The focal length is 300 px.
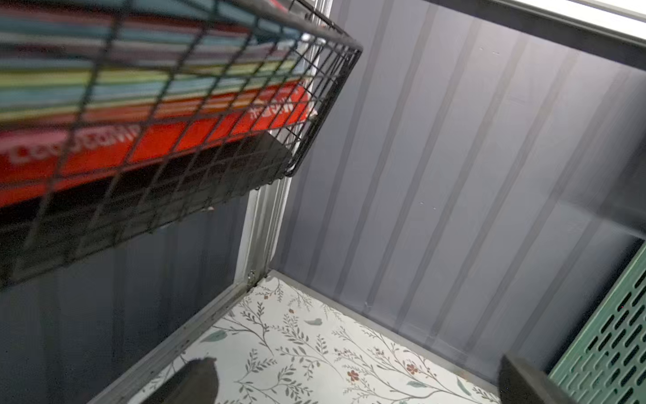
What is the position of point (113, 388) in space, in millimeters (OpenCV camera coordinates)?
(-220, 185, 344)

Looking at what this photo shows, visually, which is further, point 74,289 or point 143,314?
point 143,314

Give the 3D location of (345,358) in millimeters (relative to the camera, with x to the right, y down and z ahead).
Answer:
(32, 197, 403)

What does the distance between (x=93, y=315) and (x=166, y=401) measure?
0.938 feet

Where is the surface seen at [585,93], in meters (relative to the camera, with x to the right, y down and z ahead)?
(0.304, -0.118, 0.317)

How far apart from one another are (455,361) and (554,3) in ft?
1.55

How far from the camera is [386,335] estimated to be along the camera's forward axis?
18.04 inches

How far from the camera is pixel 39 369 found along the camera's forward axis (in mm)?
274

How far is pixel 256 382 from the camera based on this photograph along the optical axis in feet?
1.14

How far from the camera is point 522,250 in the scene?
387 millimetres

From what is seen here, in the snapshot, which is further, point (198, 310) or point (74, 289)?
point (198, 310)

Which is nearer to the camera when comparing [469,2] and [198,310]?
[469,2]

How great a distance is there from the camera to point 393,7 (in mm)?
375

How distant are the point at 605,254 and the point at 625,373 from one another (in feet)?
0.43

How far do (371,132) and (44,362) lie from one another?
401 mm

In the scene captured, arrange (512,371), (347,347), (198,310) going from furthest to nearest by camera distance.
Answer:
1. (198,310)
2. (347,347)
3. (512,371)

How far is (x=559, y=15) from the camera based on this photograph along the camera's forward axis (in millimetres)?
292

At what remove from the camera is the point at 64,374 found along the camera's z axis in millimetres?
297

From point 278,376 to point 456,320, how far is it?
27.7 centimetres

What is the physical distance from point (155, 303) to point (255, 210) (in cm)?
17.6

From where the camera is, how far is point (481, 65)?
353mm

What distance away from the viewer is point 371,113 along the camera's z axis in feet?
1.38

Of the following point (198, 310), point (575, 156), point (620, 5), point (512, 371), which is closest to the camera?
point (512, 371)
